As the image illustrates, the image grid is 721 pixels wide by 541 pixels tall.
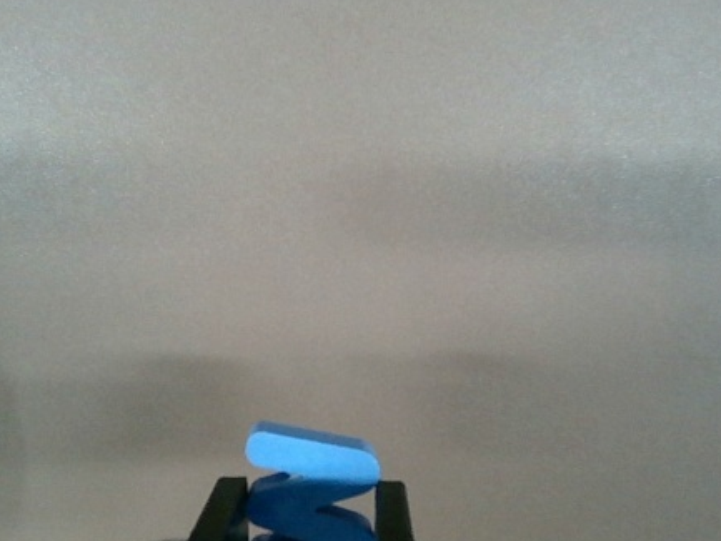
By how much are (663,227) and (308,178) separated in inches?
5.17

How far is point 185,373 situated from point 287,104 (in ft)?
0.34

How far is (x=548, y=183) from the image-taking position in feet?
0.77

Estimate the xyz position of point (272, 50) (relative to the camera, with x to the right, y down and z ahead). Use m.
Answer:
(-0.030, -0.074, 0.221)

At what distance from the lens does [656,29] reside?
0.23 metres

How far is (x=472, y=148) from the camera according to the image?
0.23 metres

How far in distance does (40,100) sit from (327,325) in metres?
0.13

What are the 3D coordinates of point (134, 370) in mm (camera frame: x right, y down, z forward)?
(-84, 37, 237)

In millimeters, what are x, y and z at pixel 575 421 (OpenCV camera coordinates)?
(84, 59, 251)

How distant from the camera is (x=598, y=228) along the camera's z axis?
0.24 meters

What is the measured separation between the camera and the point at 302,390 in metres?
0.24

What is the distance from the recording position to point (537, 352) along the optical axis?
0.804ft

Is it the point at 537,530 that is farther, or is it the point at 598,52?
the point at 537,530

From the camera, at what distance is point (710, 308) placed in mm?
246

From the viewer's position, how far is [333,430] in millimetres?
245

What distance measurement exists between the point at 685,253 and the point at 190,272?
0.599ft

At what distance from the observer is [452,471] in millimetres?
252

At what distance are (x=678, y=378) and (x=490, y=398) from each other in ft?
0.24

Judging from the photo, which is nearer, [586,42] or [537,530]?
[586,42]

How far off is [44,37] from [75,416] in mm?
135
